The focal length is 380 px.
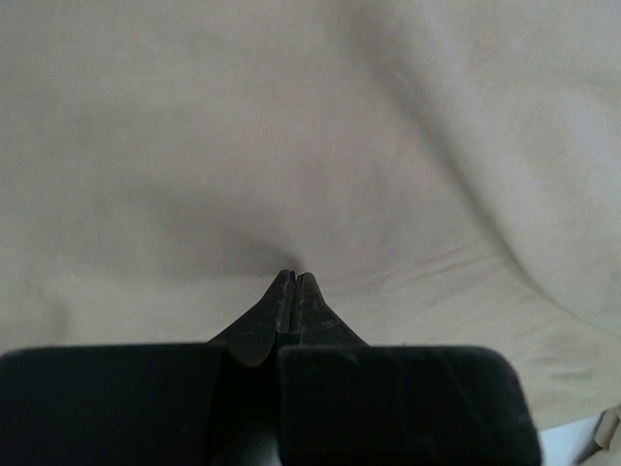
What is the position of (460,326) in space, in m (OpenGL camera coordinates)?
(0.071, -0.043, -0.183)

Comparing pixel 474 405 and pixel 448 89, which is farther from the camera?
pixel 448 89

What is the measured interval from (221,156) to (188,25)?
0.134ft

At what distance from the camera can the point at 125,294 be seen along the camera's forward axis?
0.15 m

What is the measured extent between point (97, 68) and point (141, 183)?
0.124 feet

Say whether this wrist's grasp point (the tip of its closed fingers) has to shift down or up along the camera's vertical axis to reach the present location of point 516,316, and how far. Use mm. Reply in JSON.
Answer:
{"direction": "down", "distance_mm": 22}

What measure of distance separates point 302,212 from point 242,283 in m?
0.04

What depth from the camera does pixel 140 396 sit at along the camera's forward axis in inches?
1.24

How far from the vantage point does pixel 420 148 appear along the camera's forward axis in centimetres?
13.9

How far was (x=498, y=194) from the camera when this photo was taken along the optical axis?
15.2 centimetres

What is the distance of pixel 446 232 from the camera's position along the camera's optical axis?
0.517ft

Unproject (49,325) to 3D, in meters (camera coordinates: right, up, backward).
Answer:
(-0.109, -0.036, -0.156)

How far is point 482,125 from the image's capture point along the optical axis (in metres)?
0.14

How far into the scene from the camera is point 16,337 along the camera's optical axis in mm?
156

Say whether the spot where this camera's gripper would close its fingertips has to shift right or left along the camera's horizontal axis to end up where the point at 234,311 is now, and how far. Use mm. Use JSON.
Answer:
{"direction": "left", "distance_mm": 28}

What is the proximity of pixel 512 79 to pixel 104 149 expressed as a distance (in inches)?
5.62

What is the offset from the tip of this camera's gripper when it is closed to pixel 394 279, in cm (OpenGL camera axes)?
(4.1, -0.1, -1.6)

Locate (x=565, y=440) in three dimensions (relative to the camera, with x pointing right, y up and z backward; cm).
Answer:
(16.5, -13.2, -24.6)

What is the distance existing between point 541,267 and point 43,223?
203 millimetres

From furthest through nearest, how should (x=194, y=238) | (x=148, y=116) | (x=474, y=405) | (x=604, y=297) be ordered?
(x=604, y=297) → (x=194, y=238) → (x=148, y=116) → (x=474, y=405)

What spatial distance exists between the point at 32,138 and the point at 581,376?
0.27 meters

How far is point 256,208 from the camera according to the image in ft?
0.47

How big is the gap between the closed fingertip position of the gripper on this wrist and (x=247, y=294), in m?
0.03

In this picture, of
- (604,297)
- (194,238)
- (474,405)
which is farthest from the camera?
(604,297)

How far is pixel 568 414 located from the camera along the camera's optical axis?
22.4 centimetres

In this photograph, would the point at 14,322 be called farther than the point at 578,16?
Yes
